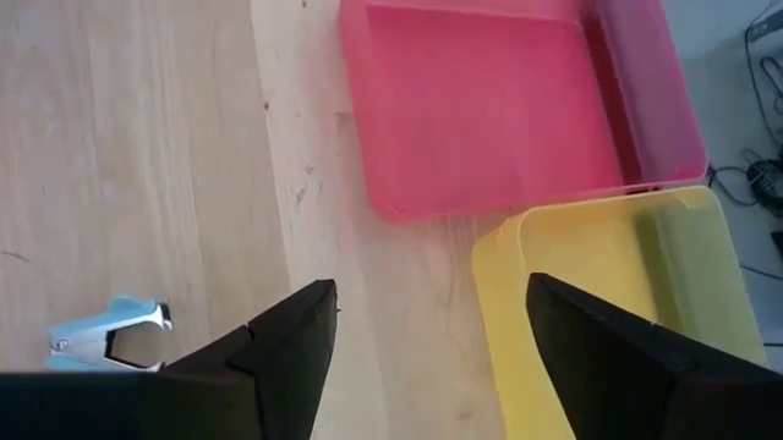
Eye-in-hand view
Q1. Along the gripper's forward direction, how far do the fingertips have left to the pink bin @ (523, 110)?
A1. around 24.7 cm

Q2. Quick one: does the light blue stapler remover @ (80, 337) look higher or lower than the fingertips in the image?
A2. lower

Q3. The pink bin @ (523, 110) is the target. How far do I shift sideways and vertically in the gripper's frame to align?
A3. right by 9.8 cm, up by 2.7 cm

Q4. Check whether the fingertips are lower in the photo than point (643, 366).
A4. no

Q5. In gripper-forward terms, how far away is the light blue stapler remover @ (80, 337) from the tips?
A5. around 6.3 cm

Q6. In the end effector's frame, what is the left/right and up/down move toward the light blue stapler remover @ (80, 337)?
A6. left by 16.3 cm, down by 6.4 cm

